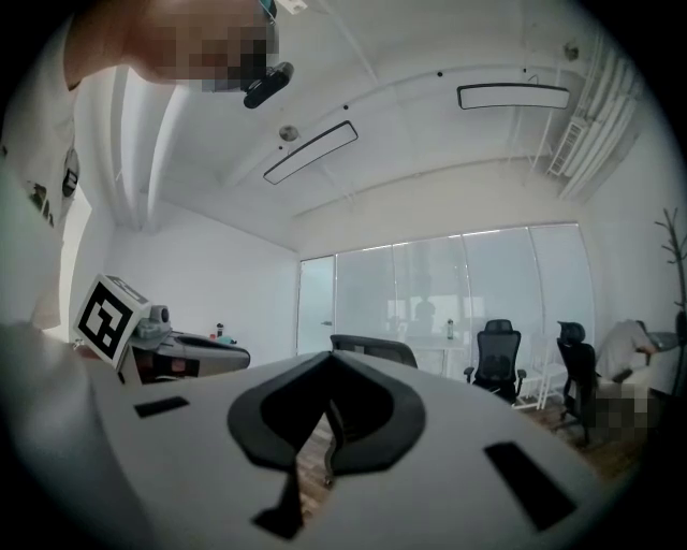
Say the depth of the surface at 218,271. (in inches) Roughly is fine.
Approximately 84 inches.
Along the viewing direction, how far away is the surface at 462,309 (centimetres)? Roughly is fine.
About 187 centimetres.
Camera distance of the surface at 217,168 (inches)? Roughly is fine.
Close to 79 inches.
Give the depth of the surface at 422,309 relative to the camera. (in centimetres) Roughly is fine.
216 centimetres, roughly.
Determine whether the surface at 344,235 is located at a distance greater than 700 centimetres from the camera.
no
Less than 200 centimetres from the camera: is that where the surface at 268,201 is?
no
